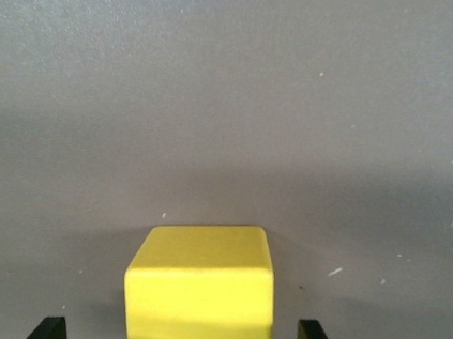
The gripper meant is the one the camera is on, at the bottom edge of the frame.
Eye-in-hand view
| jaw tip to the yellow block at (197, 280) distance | 4 centimetres |
